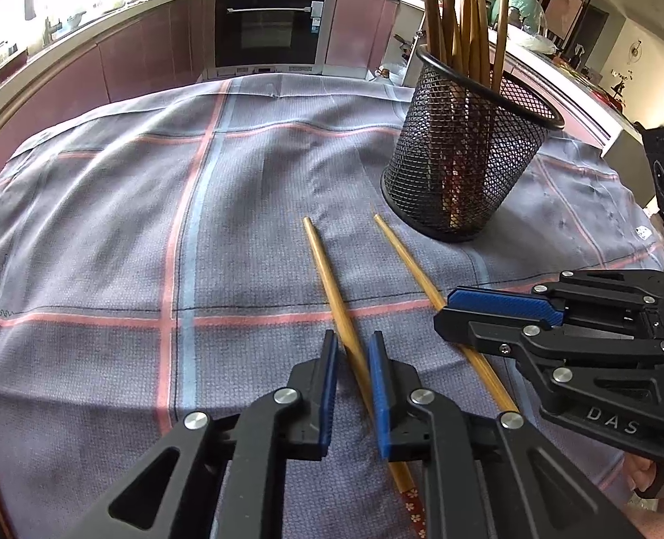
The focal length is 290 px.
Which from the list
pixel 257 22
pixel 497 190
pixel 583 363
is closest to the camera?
pixel 583 363

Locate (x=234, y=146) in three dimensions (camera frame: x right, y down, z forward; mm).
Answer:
(-72, -90, 194)

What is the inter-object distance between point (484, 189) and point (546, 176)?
19.9cm

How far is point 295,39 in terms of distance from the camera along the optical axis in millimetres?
1659

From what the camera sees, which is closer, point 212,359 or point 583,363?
point 583,363

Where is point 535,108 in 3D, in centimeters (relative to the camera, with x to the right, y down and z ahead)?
(12.7, -10.2, 13.1)

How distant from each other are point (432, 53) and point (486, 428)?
0.590 ft

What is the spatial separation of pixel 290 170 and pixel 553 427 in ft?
0.756

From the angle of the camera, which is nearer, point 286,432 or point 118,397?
point 286,432

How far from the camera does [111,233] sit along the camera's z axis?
0.461 feet

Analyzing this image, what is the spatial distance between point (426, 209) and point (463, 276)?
1.77 inches

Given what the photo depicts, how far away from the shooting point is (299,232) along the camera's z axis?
0.161 m

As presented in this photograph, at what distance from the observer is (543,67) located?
505 mm

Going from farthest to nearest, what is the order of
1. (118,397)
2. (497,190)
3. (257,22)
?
(257,22)
(497,190)
(118,397)

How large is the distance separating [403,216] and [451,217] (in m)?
0.030

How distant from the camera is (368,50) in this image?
179.8 centimetres

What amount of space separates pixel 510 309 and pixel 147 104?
0.338 meters

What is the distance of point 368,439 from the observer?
0.109m

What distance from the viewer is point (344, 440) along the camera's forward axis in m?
0.108

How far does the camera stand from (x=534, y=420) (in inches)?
4.57

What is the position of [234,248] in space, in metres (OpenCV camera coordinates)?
(-0.051, -0.011, 0.148)

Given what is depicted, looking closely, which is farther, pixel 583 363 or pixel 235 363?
pixel 235 363

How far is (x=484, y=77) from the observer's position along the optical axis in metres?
0.137
